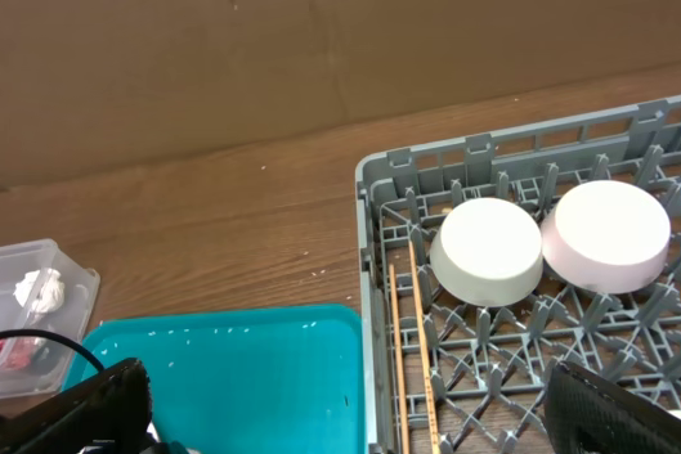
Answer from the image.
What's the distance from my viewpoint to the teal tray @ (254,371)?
About 50.4 centimetres from the camera.
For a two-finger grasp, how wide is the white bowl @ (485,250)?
My estimate is 10.8 centimetres.
